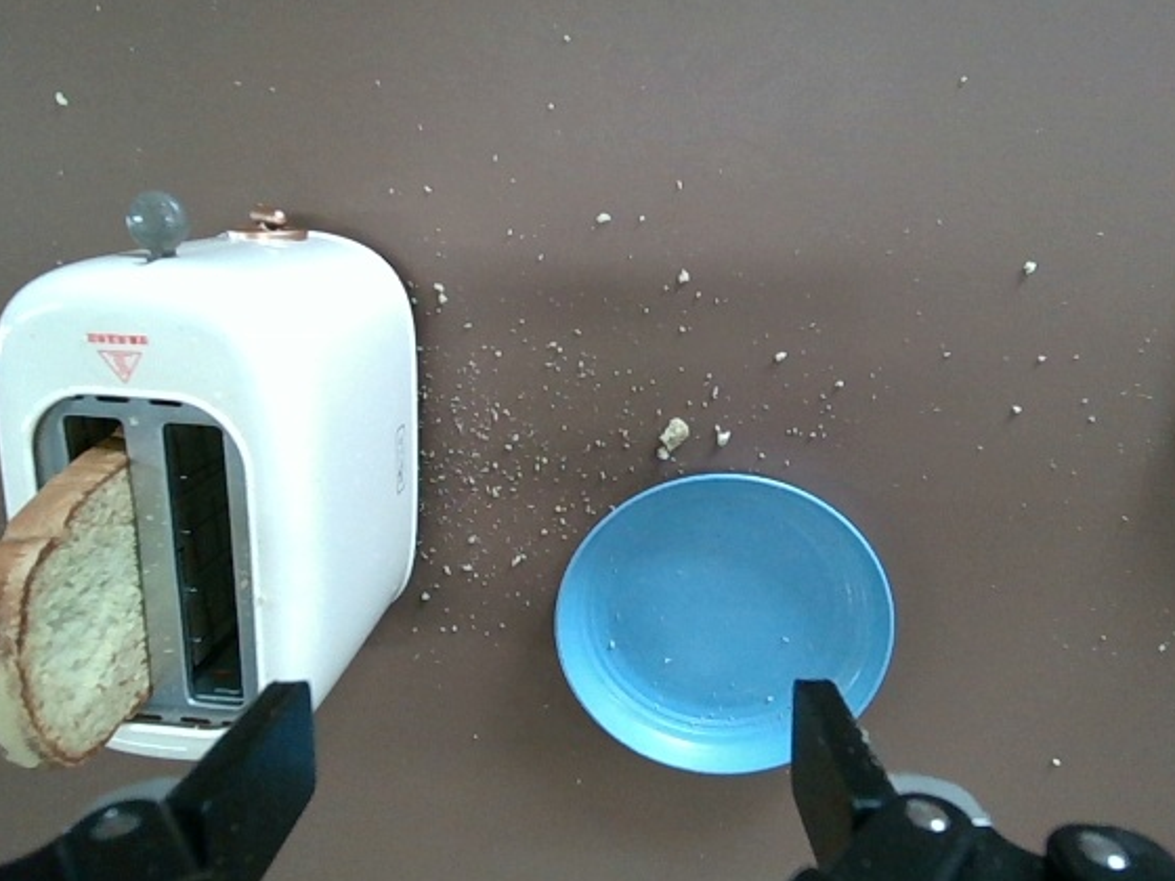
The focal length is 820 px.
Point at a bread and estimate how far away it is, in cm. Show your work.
Position in the image: (51, 603)
Opposite edges: (39, 493), (65, 764)
Apparent size = √((65 − 39)² + (764 − 493)²) = 272 px
Physical size ≈ 10.1 cm
Distance from the camera = focal length × physical size ÷ apparent size = 820 × 10.1 ÷ 272 = 30.4 cm
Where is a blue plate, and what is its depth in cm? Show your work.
Position in the image: (722, 590)
Opposite edges: (590, 711), (856, 529)
Apparent size = √((856 − 590)² + (711 − 529)²) = 322 px
Physical size ≈ 19.7 cm
Distance from the camera = focal length × physical size ÷ apparent size = 820 × 19.7 ÷ 322 = 50.2 cm
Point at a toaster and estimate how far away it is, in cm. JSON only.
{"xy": [248, 355], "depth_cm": 30.8}
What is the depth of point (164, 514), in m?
0.333
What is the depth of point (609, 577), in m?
0.489
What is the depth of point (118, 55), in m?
0.438
